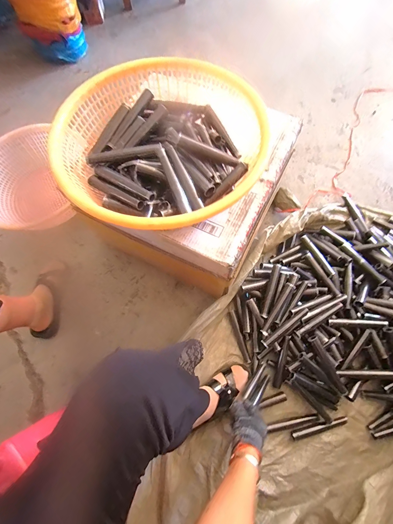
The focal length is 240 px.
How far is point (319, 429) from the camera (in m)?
0.621
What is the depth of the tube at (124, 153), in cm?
48.5
